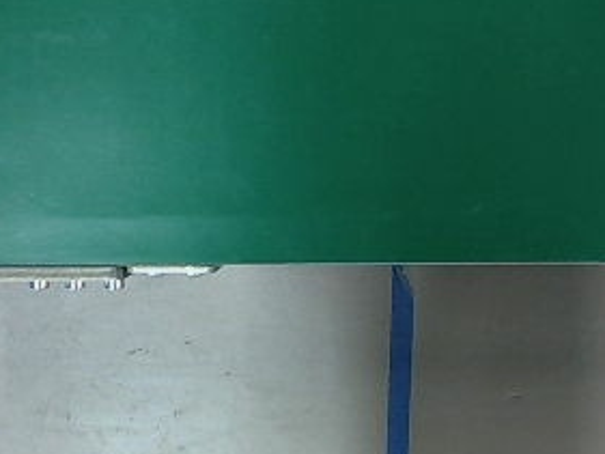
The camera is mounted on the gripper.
Give me the depth of the surface at [160, 128]. Give it in centimetres. Answer in JSON.
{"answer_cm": 36.8}

I want to know how far the surface at [188, 270] is from the camera. Give it in centimetres. Answer in JSON.
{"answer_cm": 37.2}

How much more distant from the viewpoint is the surface at [586, 278] than the surface at [343, 26]? Give it in centimetres. Answer in JSON.
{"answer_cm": 7.3}

What is the distance between the camera and the surface at [336, 349]? Give it in centimetres. Answer in JSON.
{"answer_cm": 44.2}

From where this photo was taken, how far away is the surface at [69, 433]? Give it in centimetres. Answer in JSON.
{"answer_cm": 45.0}

Depth reading at the surface at [153, 293]? Give it in centimetres. Answer in JSON.
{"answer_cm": 44.3}

Straight-line distance, the surface at [336, 349] to the surface at [160, 128]? Give it in centimetres. Answer in JSON.
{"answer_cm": 13.4}

